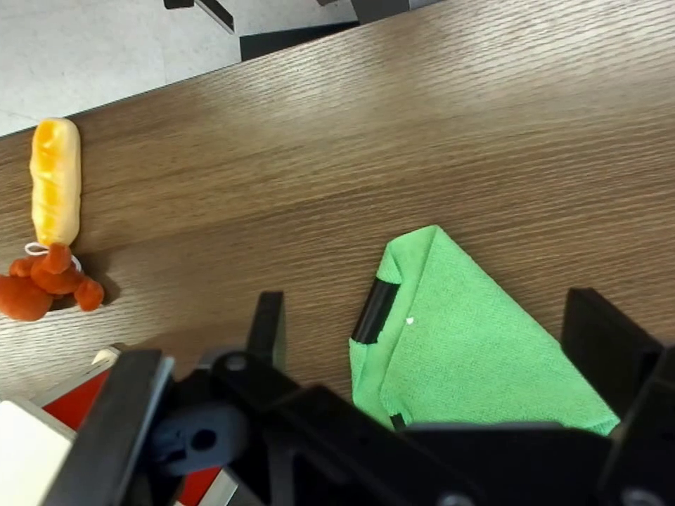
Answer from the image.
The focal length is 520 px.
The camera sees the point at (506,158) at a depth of 34.6 centimetres.
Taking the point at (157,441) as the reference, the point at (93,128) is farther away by 30.2 centimetres.
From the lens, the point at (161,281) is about 40.6 centimetres away.
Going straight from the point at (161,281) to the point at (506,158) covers 27.3 centimetres.
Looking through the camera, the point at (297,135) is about 37.0 centimetres away.
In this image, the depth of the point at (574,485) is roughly 8.1 centimetres.
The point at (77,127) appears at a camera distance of 40.3 centimetres.
